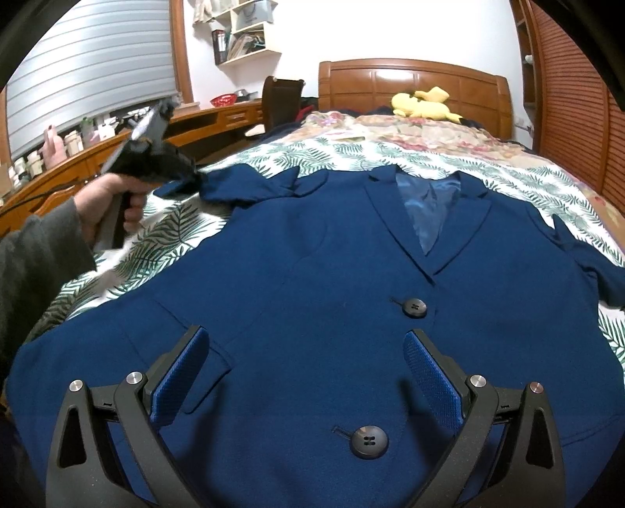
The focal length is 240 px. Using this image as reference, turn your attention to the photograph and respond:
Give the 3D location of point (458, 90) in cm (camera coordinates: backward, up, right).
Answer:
(-108.1, 115.7, 104.7)

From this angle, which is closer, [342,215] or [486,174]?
[342,215]

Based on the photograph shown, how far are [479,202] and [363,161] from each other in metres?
0.325

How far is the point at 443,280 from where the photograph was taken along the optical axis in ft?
0.618

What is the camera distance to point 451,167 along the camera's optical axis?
0.505 metres

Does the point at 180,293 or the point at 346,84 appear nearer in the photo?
the point at 180,293

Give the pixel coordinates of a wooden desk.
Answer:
(97,158)

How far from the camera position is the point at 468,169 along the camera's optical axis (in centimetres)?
48.5

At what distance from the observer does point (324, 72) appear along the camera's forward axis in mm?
1442

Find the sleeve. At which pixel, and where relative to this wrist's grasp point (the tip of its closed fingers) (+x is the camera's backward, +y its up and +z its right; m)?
(250, 188), offset (-0.231, 0.149, -0.087)

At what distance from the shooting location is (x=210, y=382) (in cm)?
12.5

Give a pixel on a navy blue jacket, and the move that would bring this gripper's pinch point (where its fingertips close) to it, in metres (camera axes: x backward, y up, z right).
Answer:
[313,274], offset (-0.080, 0.024, 0.006)

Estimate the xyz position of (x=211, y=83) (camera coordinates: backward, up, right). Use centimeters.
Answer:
(-153.2, 150.2, -79.9)

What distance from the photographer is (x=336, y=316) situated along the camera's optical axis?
0.547 ft

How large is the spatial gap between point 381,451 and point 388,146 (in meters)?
0.790

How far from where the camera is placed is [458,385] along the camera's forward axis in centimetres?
6.2

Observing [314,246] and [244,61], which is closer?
[314,246]

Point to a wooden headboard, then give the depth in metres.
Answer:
(414,86), 1.214 metres

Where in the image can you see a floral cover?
(410, 133)

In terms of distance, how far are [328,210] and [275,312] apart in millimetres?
184

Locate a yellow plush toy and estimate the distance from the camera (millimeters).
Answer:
(426, 104), 1141 millimeters

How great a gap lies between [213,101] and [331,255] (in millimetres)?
1898

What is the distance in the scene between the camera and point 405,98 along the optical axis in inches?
46.69
